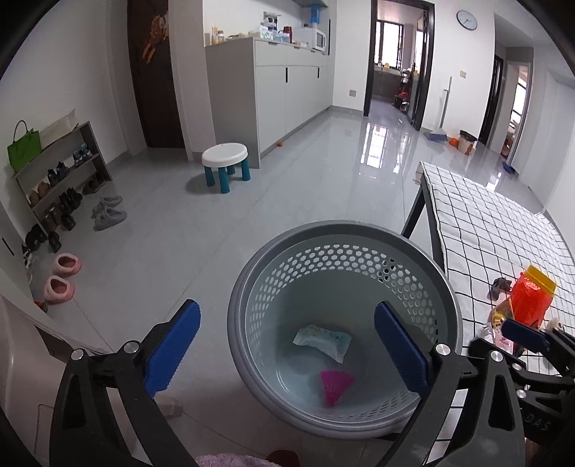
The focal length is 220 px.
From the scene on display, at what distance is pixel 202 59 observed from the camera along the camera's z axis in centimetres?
91.0

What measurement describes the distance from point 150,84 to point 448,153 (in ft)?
10.505

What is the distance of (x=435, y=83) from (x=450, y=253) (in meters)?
2.950

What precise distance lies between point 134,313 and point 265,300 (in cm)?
68.8

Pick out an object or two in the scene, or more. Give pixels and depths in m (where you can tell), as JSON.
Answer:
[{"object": "grey perforated trash basket", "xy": [252, 287], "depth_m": 0.239}, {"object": "pale blue wrapper", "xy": [322, 340], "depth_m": 0.392}, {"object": "dark scrap", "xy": [500, 286]}, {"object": "shoe rack", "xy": [54, 180]}, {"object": "pink scrap", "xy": [336, 386], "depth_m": 0.342}, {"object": "yellow lid", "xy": [540, 280]}]

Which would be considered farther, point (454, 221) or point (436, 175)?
point (436, 175)

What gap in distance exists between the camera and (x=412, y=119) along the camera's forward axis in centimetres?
251.5

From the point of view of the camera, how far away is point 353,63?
2.104 metres

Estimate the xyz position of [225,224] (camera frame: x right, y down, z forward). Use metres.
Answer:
(-0.289, -0.074, 0.989)

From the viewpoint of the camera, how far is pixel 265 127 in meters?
1.267

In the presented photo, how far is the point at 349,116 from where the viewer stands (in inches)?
97.20

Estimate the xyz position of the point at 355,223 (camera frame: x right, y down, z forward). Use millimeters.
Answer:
(93, -23, 294)

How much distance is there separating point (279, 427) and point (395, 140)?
243.2 cm

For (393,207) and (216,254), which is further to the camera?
(393,207)

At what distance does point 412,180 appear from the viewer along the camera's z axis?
4.483 feet

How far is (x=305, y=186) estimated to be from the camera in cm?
121.8

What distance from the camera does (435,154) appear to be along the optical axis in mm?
1836

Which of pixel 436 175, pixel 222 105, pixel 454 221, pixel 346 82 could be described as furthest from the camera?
pixel 346 82
